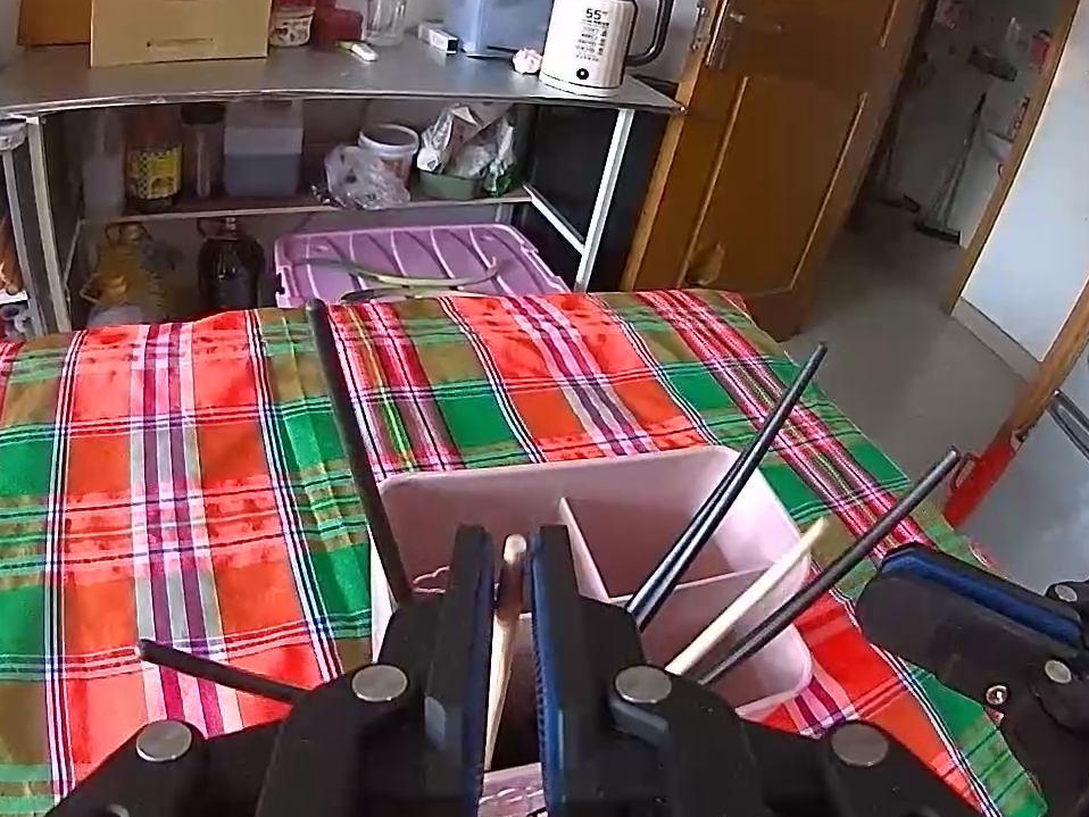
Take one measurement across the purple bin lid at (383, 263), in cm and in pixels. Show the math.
Physical size: about 53.6 cm
Edge pixels: (276, 268), (540, 258)
Size in the image = sqrt((540 - 276)^2 + (268 - 258)^2) = 264 px
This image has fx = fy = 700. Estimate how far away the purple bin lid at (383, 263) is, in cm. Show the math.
Depth = focal length * physical size / size in the image = 700 * 53.6 / 264 = 142.1 cm
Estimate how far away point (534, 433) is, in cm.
46.2
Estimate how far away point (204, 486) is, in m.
0.365
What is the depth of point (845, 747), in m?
0.064
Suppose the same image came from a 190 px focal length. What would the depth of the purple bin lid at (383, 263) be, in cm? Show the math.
Depth = focal length * physical size / size in the image = 190 * 53.6 / 264 = 38.6 cm
